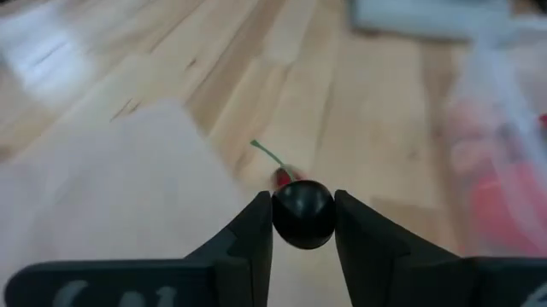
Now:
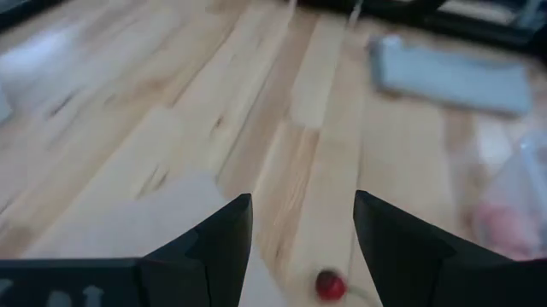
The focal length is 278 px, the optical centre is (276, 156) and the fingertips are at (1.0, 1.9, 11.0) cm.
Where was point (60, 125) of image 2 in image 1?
[43, 71]
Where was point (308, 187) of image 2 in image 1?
[276, 109]
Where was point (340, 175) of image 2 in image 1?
[309, 98]
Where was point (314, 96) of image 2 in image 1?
[288, 38]
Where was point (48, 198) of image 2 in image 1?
[28, 125]
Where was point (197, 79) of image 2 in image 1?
[174, 31]
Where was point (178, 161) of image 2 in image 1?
[151, 93]
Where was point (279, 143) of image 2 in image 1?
[250, 76]
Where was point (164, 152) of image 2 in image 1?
[138, 87]
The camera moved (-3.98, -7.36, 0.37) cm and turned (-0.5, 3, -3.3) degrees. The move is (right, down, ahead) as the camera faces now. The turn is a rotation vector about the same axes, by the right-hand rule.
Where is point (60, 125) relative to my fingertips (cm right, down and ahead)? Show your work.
Match in image 1: (43, 71)
Lens distortion: small
Corrected for the turn = (43, 71) rotated by (0.5, -3, 3.3) degrees = (22, 50)
Parallax in y = 50 - 125 = -75 px
Pixels from centre = 50 - 156 = -106 px
Depth = (focal length * move down - pixels from centre * move ahead) / parallax = (278 * (-7.36) - (-106) * 0.37) / (-75) = (-2046.08 - (-39.22)) / (-75) = -2006.86 / (-75) = 26.8 cm
Right of the camera ~ -21.2 cm
Down from the camera ~ -3.0 cm
From the fingertips = (right, down, depth) - fingertips = (-21.2, -3.0, 26.8) - (1.0, 1.9, 11.0) = (-22.2, -4.9, 15.8) cm
Between the fingers? no
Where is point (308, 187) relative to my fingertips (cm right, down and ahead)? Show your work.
Match in image 1: (276, 109)
Lens distortion: small
Corrected for the turn = (276, 109) rotated by (0.5, -3, 3.3) degrees = (264, 106)
Parallax in y = 106 - 187 = -81 px
Pixels from centre = 106 - 156 = -50 px
Depth = (focal length * move down - pixels from centre * move ahead) / parallax = (278 * (-7.36) - (-50) * 0.37) / (-81) = (-2046.08 - (-18.5)) / (-81) = -2027.58 / (-81) = 25.0 cm
Right of the camera = (x - centre x) * depth / focal length = (308 - 276) * 25.0 / 278 = 2.9 cm
Down from the camera = (y - centre y) * depth / focal length = (187 - 156) * 25.0 / 278 = 2.8 cm
From the fingertips = (right, down, depth) - fingertips = (2.9, 2.8, 25.0) - (1.0, 1.9, 11.0) = (1.9, 0.9, 14.0) cm
Between the fingers? no
